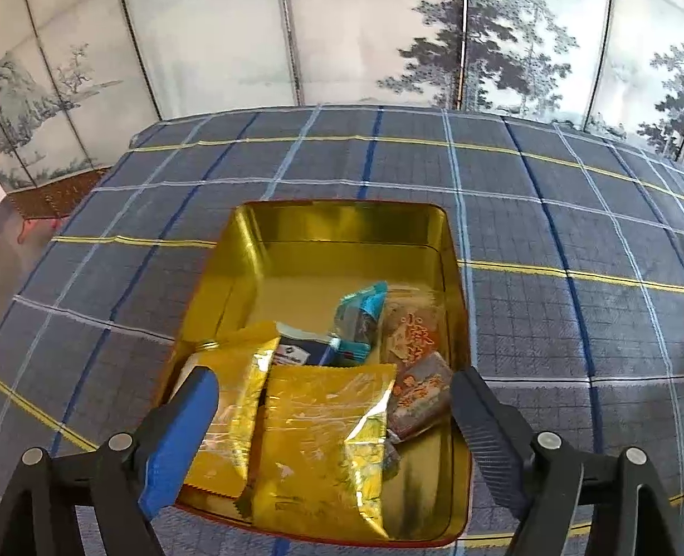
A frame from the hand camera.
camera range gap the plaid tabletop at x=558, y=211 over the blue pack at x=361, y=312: 10.0 cm.
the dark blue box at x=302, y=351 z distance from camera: 20.9 cm.
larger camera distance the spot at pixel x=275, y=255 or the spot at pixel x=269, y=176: The spot at pixel x=269, y=176.
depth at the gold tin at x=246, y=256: 29.2 cm.
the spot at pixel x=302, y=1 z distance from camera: 70.2 cm.
